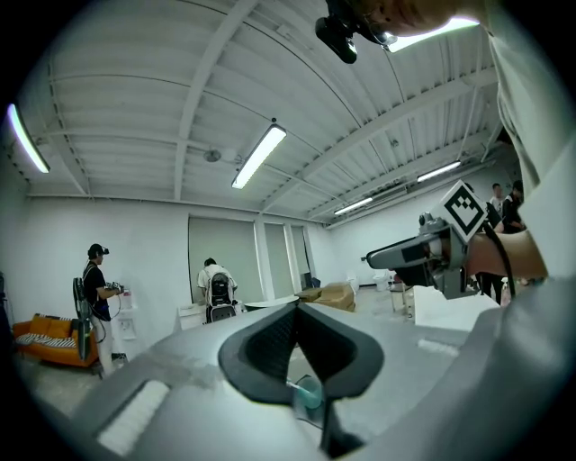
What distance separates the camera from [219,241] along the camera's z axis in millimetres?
2650

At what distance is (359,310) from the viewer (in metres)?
2.427

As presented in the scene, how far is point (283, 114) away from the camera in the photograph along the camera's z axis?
1.227 m

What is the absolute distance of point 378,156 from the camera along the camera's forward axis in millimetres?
2011

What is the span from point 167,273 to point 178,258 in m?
0.312

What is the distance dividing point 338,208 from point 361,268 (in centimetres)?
213.7

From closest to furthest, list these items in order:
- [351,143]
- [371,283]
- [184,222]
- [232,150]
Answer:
[232,150], [351,143], [184,222], [371,283]

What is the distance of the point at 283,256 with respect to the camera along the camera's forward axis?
3.595 metres

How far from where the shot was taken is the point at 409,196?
118.33 inches

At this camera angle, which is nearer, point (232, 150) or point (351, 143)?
point (232, 150)

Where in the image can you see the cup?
(312,397)

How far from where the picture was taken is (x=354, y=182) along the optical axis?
2854 millimetres

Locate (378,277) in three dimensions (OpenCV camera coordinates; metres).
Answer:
(2.389, 1.262, 3.245)

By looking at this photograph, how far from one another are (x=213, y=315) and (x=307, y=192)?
9.279ft

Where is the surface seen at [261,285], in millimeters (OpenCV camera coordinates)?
(-684, 1256, 2983)

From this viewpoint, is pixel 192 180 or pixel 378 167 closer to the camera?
pixel 192 180

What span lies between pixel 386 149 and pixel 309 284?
384.7cm

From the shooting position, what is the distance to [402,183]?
285.2 centimetres
